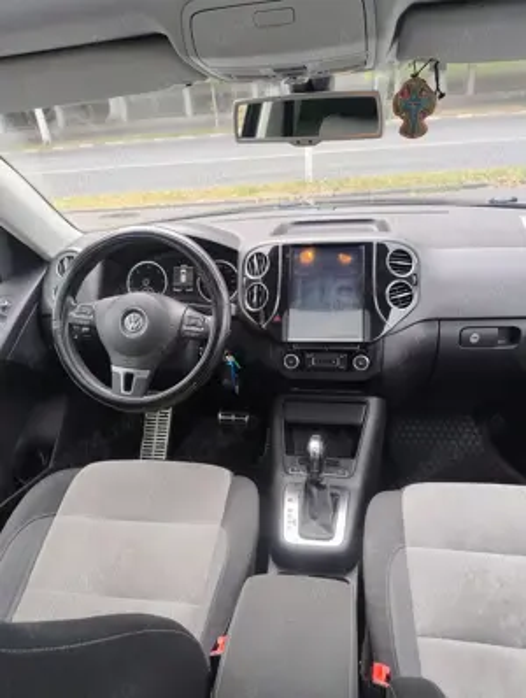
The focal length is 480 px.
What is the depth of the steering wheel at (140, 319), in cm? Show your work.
Edges: (140, 226), (140, 412)
Actual span ≈ 38.6 cm
Span in pixels = 412 - 226 = 186 px
Distance = focal length * actual span / span in pixels = 480 * 38.6 / 186 = 99.6 cm
